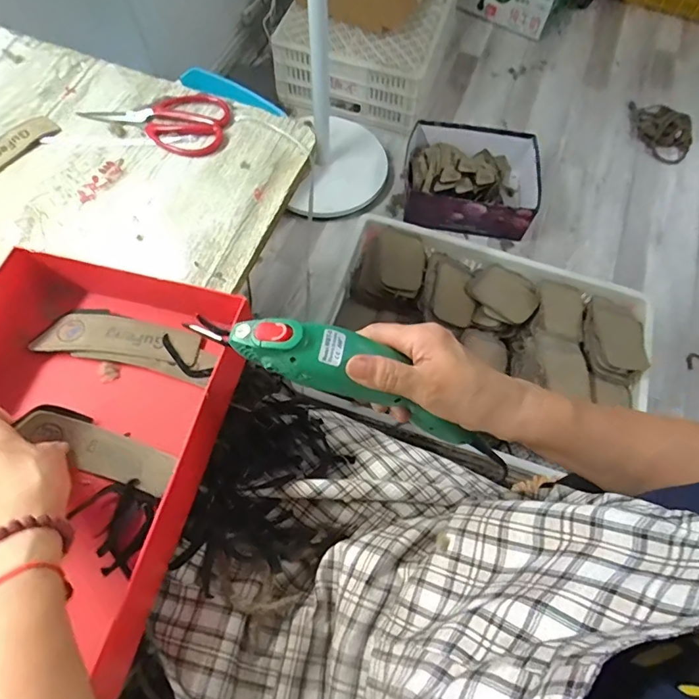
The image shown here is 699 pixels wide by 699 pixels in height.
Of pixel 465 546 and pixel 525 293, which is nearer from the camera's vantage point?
pixel 465 546

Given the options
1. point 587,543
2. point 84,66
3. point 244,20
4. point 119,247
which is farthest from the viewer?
point 244,20

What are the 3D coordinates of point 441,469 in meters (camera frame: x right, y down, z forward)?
(0.101, 0.131, 0.514)

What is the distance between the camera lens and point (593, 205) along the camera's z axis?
46.60 inches

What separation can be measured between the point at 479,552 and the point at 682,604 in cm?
12.7

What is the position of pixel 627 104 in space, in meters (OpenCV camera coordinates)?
(0.830, -0.733, 1.375)

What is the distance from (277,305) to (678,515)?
38.15 inches

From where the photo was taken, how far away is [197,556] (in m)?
0.42

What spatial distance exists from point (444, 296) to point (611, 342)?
0.31m

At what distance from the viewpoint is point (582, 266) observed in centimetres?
124.1

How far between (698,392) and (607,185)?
554 millimetres

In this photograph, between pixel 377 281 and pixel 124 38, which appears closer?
pixel 377 281

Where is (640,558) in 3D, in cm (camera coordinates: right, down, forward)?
(14.9, 10.7, 23.9)

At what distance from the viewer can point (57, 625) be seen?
0.28 metres

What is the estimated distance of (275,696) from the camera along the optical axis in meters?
0.38

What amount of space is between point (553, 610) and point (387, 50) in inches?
54.00

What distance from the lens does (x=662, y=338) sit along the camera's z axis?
1.08 meters

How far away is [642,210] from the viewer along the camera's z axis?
118.8 centimetres

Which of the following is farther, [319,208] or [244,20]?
[244,20]

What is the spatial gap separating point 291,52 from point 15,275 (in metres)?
1.12

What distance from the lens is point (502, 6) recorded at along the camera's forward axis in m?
1.59

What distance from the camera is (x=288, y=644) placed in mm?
394

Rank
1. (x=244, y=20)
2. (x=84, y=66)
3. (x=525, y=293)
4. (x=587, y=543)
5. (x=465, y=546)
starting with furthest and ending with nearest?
(x=244, y=20) → (x=525, y=293) → (x=84, y=66) → (x=465, y=546) → (x=587, y=543)
